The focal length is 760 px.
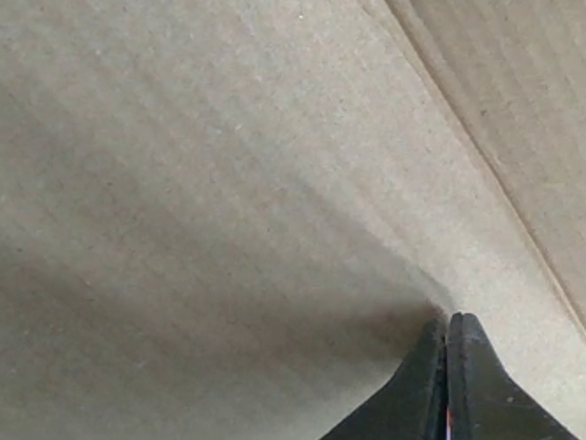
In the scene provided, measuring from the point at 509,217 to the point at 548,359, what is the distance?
0.04m

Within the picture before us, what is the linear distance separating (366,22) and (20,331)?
7.1cm

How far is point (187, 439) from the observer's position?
0.452 feet

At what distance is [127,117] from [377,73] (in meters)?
0.04

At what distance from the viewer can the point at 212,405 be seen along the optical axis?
13.8 cm

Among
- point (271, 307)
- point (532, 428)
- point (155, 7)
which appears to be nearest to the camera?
point (532, 428)

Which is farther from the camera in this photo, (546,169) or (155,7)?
(546,169)

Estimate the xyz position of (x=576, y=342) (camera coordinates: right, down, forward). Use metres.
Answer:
(0.065, 0.028, 0.166)

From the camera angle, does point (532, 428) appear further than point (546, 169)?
No

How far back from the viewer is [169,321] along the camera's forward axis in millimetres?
130

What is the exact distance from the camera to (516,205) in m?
0.15

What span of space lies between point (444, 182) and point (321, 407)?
49 millimetres

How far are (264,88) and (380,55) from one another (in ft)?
0.07

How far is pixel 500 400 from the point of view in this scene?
99 millimetres

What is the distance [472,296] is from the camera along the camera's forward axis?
0.494 ft

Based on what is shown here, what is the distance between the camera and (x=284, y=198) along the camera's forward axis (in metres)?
0.13

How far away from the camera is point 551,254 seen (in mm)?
152

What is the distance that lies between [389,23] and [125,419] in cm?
7.9

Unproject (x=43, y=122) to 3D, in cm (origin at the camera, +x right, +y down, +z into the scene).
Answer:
(-3.3, -1.3, 11.4)

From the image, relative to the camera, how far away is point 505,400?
0.323 feet

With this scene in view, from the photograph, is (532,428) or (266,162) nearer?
(532,428)

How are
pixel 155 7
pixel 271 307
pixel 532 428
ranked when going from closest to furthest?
pixel 532 428 < pixel 155 7 < pixel 271 307

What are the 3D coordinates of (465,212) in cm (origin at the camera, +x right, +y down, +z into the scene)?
(3.3, -0.2, 14.3)
